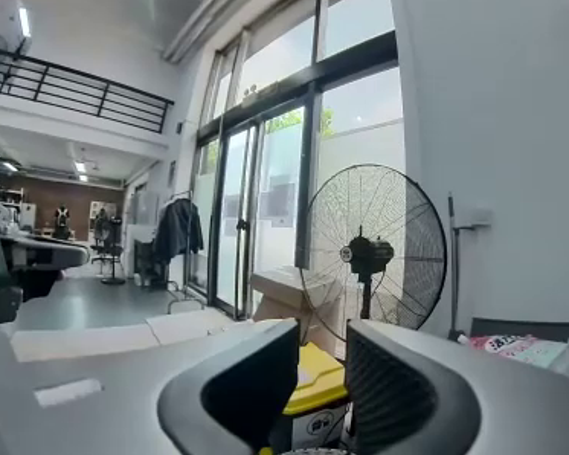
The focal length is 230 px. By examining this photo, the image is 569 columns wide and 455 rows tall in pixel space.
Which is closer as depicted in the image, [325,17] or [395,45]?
[395,45]

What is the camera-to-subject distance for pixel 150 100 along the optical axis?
401.0cm

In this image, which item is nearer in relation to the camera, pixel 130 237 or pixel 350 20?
pixel 350 20

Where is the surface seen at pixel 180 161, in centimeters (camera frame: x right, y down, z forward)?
(-176.3, -108.4, 369.4)

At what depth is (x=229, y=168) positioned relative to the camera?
300.6cm

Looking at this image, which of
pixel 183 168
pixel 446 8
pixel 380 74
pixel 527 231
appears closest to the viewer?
pixel 527 231

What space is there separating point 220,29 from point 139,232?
3903 mm

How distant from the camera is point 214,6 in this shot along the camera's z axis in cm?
280.0

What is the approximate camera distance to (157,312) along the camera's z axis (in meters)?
2.794

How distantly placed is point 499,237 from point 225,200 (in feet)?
9.508

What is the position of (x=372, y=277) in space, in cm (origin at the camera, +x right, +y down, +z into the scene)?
(38.8, 22.7, 96.8)

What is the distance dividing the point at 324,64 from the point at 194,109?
109.33 inches

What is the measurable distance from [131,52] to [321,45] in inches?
164.15

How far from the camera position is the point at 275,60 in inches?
96.29

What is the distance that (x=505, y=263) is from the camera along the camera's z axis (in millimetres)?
727

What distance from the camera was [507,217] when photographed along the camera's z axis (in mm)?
723

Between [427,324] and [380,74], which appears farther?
[380,74]

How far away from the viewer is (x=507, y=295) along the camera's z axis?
2.348ft

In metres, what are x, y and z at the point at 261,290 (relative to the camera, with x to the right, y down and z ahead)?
(-0.158, 0.426, 1.545)

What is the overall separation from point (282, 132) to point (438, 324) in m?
2.129

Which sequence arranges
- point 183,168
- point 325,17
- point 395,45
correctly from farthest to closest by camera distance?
point 183,168, point 325,17, point 395,45

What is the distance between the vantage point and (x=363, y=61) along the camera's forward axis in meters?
1.487

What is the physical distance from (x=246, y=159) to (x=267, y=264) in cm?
125.1
